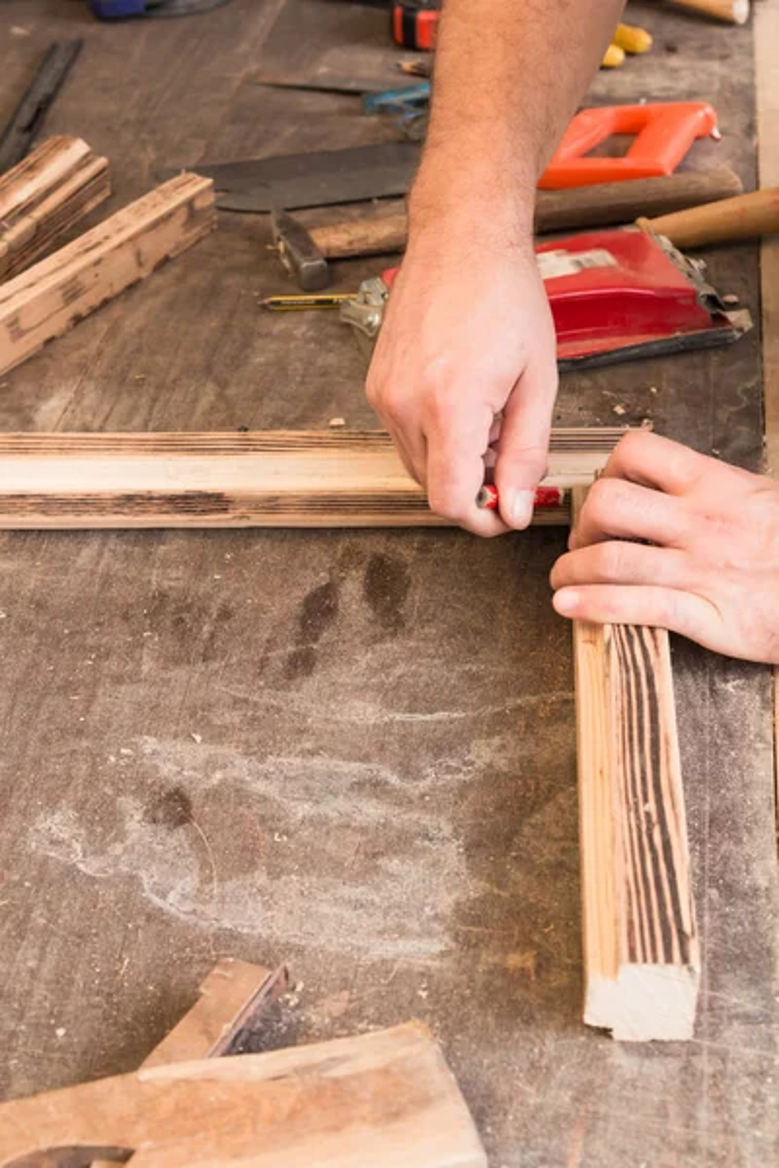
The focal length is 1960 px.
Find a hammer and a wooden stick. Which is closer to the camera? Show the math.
Hammer: pixel (550, 219), depth: about 136.5 cm
Wooden stick: pixel (631, 836), depth: about 90.4 cm
Compare the depths: 90.4 < 136.5
Closer to the camera: wooden stick
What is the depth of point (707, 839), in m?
0.952
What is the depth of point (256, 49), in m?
1.664
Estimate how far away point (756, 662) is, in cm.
102.6
